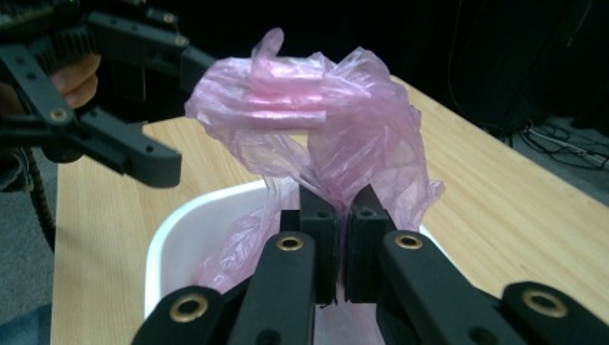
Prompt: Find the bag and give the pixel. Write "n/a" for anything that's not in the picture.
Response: <323, 108>

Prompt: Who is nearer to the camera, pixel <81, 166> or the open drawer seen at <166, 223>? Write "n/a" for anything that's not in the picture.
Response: n/a

